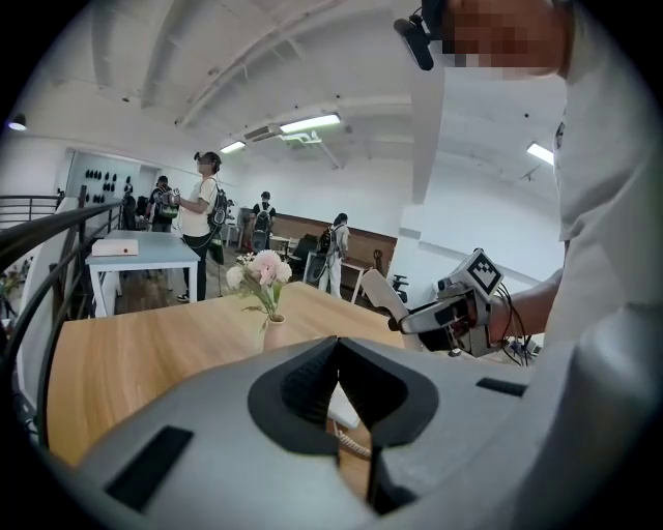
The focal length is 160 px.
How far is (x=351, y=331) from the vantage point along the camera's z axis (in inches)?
24.58

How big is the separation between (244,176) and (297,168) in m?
2.492

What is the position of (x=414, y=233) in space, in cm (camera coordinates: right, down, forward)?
(151.6, -54.2, 273.3)

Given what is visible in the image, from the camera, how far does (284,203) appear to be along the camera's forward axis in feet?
13.508

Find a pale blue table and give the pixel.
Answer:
(140,255)

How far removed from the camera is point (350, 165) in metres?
3.327

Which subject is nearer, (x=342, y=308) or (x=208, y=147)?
(x=342, y=308)

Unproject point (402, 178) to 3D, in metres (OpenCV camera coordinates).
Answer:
(1.416, -1.749, 2.882)

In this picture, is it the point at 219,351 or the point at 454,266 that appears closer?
the point at 219,351

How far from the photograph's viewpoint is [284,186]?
409.7 cm

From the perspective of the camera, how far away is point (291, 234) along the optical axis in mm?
4097

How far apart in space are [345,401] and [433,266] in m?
3.118

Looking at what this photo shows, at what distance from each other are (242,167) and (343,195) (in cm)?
415.8

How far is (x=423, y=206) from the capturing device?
2.555m

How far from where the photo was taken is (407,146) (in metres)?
2.439

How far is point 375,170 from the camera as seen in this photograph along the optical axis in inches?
122.05

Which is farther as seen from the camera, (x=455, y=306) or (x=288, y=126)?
(x=288, y=126)

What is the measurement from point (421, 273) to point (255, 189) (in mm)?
5338
